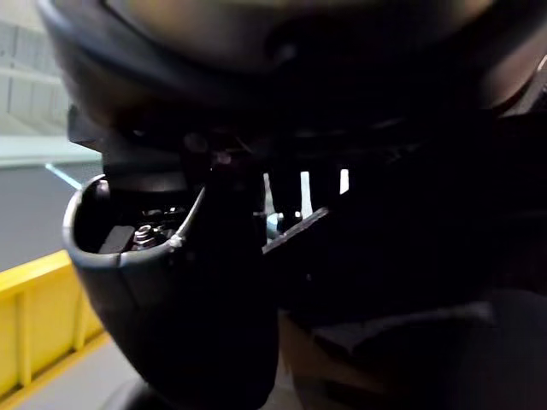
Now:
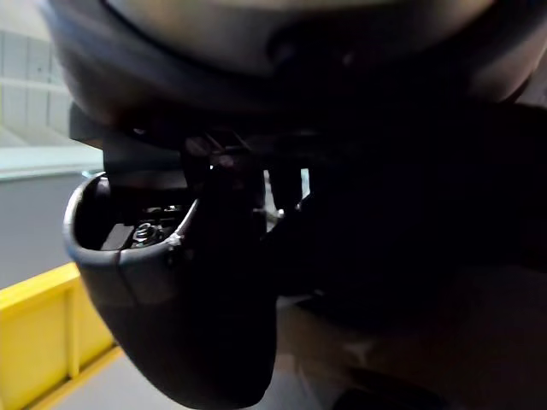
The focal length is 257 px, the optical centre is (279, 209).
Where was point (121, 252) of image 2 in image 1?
on the gripper
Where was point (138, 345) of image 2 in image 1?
on the gripper
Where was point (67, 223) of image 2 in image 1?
on the gripper
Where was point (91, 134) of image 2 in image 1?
on the gripper
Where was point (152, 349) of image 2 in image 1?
on the gripper
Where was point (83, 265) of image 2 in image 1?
on the gripper
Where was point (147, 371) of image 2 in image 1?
on the gripper
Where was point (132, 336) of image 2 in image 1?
on the gripper
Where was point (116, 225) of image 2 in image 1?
on the gripper
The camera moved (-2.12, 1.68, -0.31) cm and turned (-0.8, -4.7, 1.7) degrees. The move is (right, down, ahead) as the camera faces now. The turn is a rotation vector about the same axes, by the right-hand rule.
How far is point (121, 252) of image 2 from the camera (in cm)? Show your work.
Same point in image 1: it moves with the camera, so can't triangulate
Depth ≈ 5.8 cm
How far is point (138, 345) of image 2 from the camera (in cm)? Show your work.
Same point in image 1: it moves with the camera, so can't triangulate
Depth ≈ 6.5 cm
